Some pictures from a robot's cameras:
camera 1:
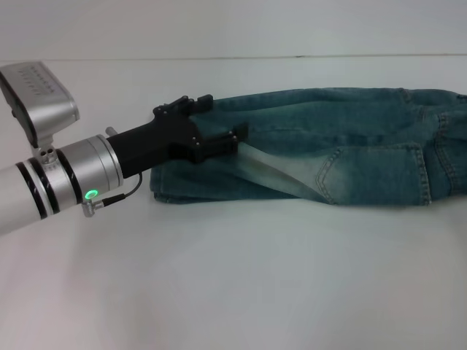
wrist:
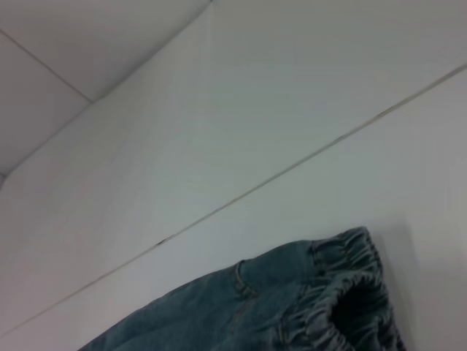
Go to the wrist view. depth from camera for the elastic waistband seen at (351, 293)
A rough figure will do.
0.27 meters
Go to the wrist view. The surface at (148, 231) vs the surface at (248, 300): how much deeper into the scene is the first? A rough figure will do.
0.23 meters
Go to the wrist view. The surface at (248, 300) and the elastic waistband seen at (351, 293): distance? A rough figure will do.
0.10 meters
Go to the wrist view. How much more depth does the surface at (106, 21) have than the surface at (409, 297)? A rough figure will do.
0.65 meters
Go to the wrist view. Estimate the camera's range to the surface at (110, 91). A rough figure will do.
1.07 meters
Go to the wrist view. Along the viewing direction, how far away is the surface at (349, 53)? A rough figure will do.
0.50 meters
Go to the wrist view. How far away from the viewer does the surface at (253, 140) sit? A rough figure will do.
0.53 meters
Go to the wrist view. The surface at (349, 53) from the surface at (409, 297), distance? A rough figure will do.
0.30 meters
